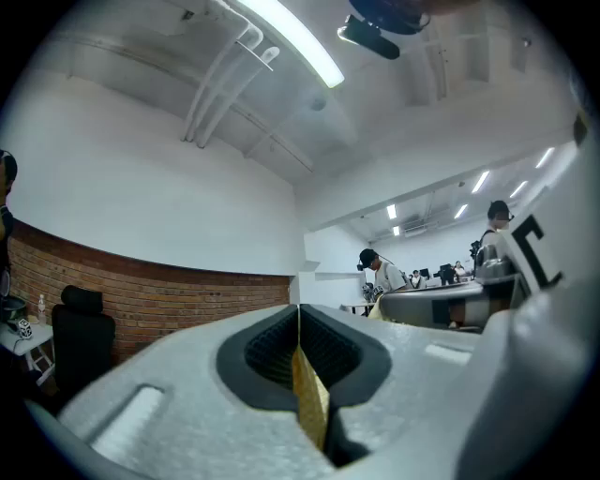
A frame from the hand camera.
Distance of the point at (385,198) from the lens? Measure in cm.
159.3 cm

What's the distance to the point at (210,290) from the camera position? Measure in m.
1.236 m

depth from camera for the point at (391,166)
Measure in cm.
158.5 cm

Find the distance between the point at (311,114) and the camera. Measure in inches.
59.1 in

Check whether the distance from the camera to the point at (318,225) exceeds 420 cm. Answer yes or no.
no

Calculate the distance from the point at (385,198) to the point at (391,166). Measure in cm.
47.9 cm

